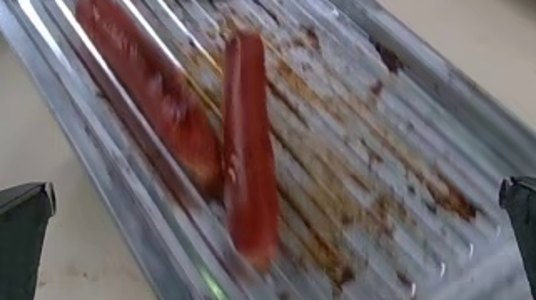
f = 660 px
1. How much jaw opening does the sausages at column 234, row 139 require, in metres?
0.017
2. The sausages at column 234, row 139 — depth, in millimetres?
228
